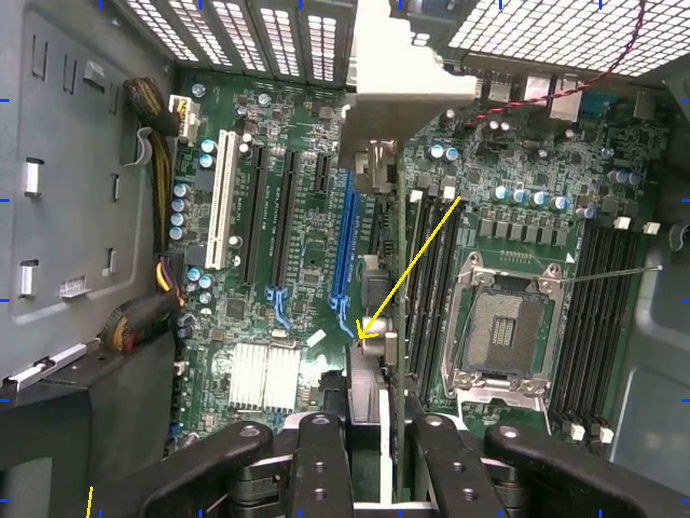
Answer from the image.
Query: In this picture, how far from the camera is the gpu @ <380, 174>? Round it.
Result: Approximately 12 centimetres.
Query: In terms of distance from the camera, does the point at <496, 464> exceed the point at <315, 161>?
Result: Nope.
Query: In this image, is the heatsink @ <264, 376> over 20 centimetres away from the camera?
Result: Yep.
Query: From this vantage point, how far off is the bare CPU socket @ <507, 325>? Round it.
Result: Approximately 29 centimetres.
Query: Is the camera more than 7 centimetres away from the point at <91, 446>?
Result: Yep.
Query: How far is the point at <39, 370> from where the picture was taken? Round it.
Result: Approximately 17 centimetres.
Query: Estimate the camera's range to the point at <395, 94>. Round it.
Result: Approximately 8 centimetres.
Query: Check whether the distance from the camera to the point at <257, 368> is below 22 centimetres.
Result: Nope.
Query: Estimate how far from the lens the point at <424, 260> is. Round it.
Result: Approximately 28 centimetres.
